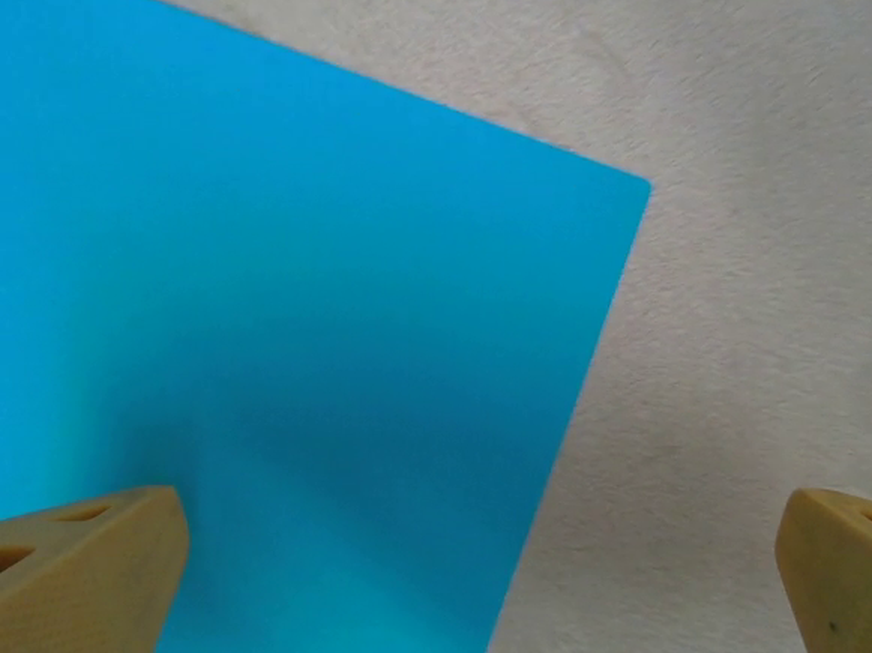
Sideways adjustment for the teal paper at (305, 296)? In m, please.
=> left by 0.029 meters
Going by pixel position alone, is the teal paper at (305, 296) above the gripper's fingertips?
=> yes
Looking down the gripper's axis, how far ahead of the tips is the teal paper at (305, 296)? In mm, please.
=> 18 millimeters
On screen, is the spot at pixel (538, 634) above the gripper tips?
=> no
